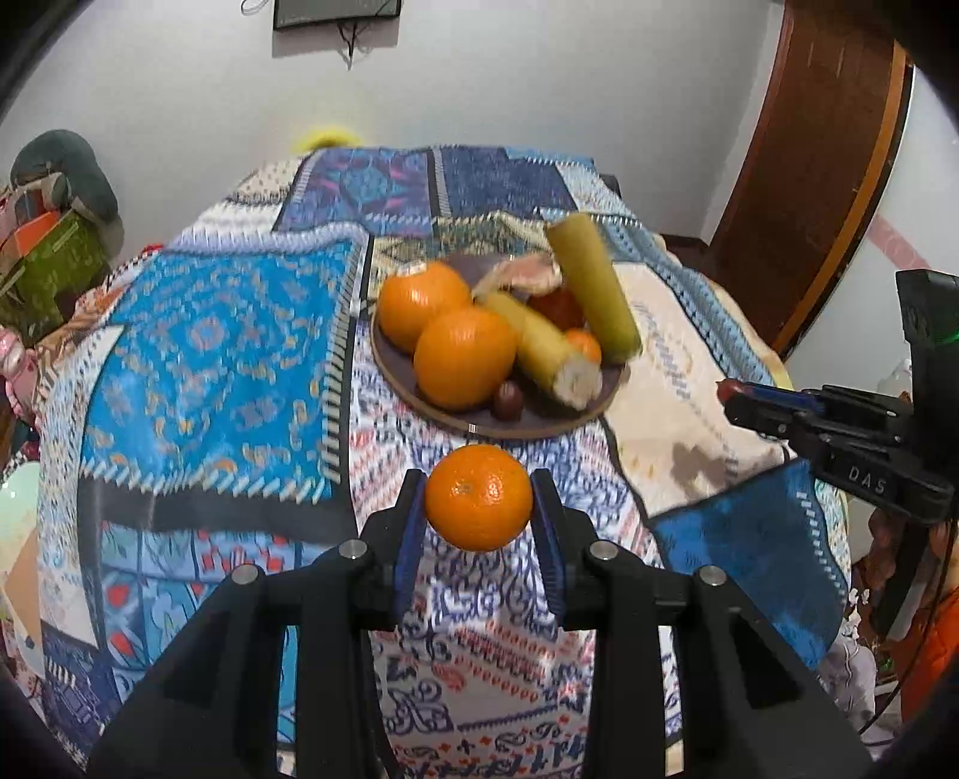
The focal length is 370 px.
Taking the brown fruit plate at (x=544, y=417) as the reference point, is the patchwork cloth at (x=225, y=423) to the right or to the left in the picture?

left

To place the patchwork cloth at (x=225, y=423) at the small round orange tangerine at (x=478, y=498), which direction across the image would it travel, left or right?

right

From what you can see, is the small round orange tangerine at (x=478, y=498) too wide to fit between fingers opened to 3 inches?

Nope.

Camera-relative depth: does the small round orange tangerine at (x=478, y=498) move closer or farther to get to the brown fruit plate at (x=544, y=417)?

farther

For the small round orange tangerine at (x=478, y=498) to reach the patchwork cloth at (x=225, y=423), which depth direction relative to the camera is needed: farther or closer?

farther

